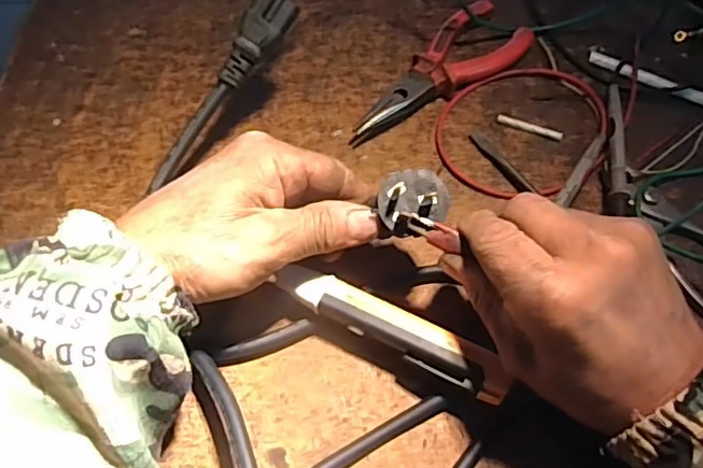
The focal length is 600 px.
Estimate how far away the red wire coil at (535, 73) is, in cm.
39.1
